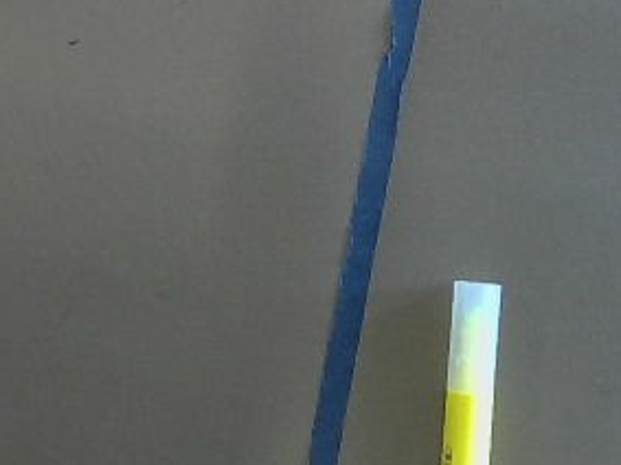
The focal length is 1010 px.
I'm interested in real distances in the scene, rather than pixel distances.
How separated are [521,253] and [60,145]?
16.1 cm

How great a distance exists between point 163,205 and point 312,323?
65 mm

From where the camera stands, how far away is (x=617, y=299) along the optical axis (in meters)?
0.340

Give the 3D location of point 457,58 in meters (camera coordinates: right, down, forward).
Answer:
(0.051, -0.060, 0.343)

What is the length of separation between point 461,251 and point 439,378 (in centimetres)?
4.3

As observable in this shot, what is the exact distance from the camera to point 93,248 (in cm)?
35.1

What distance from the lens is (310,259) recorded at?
1.136 ft

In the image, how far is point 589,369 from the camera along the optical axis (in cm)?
34.0

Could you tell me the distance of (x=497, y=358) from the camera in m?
0.342

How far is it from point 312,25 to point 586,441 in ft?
0.555

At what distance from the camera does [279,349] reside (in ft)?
1.138

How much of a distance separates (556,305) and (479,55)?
89 millimetres

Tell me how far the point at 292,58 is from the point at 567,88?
0.312 ft

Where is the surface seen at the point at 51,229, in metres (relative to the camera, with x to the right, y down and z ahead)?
(-0.087, -0.001, 0.352)

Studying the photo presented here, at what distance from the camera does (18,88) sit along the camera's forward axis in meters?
0.353

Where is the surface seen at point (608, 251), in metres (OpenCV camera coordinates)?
(0.101, 0.006, 0.340)

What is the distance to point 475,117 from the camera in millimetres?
343

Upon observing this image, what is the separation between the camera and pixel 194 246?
1.145 ft
